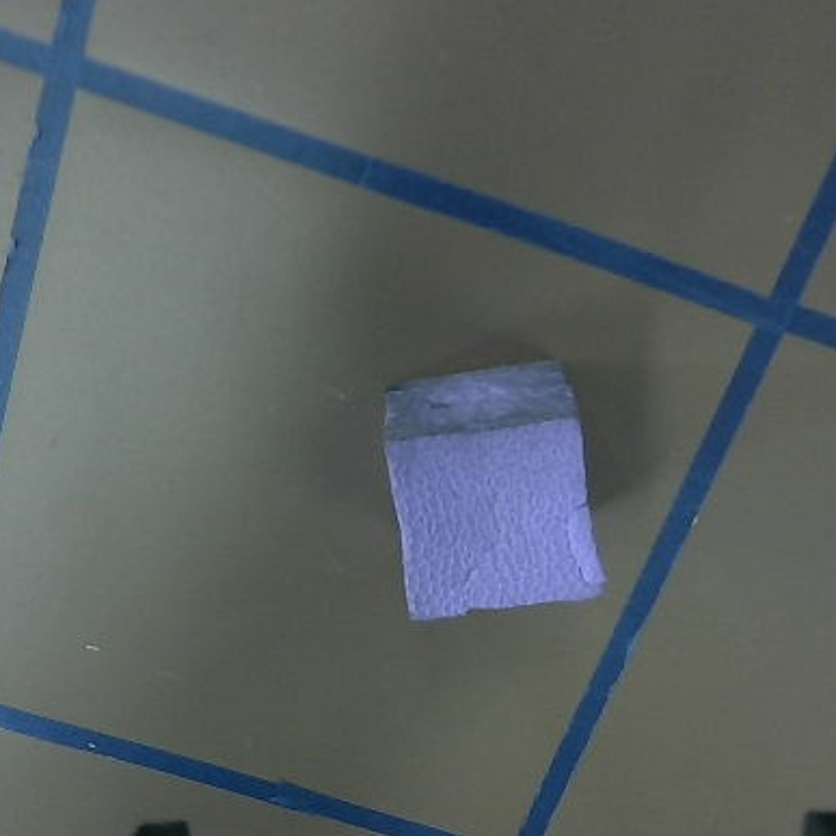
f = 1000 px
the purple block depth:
29 centimeters.
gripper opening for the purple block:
6 centimeters.
